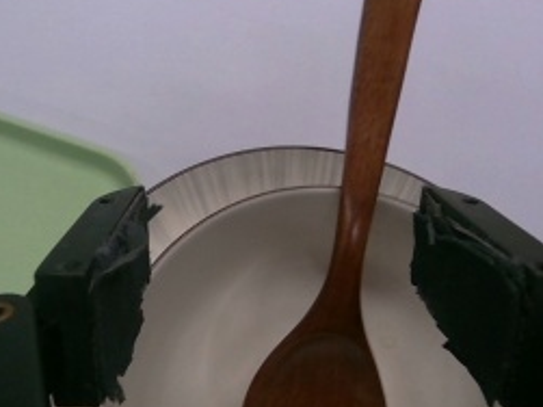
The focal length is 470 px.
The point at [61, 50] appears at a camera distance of 26.0 cm.
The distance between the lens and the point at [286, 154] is 19.6 cm.
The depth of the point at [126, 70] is 25.5 cm.
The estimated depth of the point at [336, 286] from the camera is 13.6 cm.
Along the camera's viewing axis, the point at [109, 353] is 7.2 cm out.
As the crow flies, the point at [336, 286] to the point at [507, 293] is 6.7 cm.
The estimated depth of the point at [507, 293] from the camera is 7.2 cm.
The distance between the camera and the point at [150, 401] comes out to 13.4 cm.
